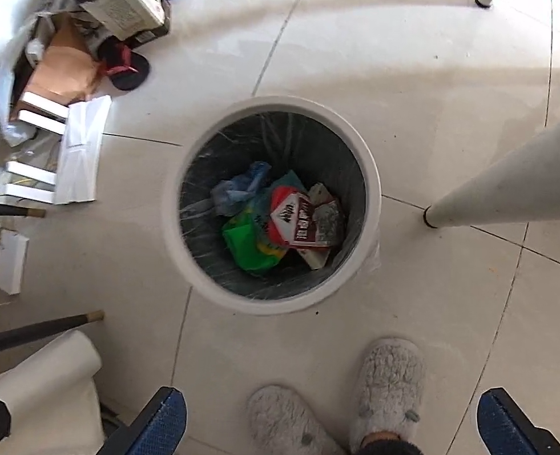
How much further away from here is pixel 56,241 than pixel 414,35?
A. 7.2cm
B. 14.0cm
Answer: B
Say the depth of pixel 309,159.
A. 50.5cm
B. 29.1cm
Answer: A
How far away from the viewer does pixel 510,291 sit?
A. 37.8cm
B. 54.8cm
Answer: B
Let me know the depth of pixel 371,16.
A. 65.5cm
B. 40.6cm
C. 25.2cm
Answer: A
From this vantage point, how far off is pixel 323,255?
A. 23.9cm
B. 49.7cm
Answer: B
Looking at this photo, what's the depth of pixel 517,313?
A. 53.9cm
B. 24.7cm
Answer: A
